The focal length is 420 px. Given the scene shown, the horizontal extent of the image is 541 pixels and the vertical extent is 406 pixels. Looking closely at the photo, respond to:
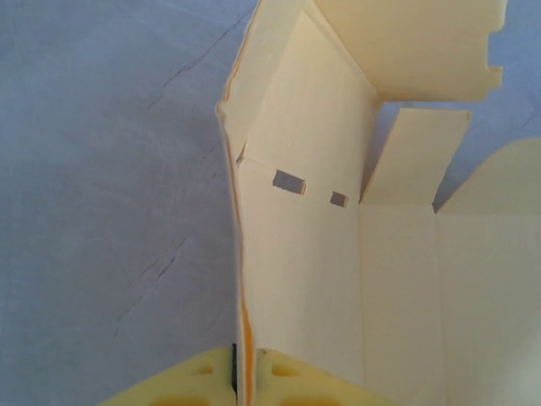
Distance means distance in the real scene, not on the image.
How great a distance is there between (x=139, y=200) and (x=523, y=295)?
0.17 meters

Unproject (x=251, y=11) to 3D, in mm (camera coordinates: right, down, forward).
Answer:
(-7, -71, 155)

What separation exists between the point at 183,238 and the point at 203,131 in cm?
3.8

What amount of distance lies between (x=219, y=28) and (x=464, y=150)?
0.14m

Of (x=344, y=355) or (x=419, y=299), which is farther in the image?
(x=419, y=299)

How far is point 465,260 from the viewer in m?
0.18

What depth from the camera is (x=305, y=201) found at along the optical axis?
0.433ft

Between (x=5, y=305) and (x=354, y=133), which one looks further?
(x=354, y=133)

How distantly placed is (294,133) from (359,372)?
10.7cm

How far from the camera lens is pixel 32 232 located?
118 mm

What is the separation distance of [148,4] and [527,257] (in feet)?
0.61

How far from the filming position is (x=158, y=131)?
137mm

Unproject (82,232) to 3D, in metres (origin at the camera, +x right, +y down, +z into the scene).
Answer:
(-0.059, 0.009, 0.125)

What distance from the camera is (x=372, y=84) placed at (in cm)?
16.5

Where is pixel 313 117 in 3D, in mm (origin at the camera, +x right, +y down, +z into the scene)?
(13, -26, 131)

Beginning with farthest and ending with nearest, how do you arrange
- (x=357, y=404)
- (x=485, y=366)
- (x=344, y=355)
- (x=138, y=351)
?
(x=485, y=366), (x=344, y=355), (x=138, y=351), (x=357, y=404)

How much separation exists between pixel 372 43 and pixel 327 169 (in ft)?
0.14

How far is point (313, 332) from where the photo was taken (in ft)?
0.45

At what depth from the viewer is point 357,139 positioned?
16.6 centimetres

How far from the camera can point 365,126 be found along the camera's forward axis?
17.2 centimetres

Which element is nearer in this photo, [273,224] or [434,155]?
[273,224]

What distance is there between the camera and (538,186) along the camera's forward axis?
191 millimetres

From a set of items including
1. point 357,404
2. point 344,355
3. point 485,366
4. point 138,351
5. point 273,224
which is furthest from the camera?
point 485,366
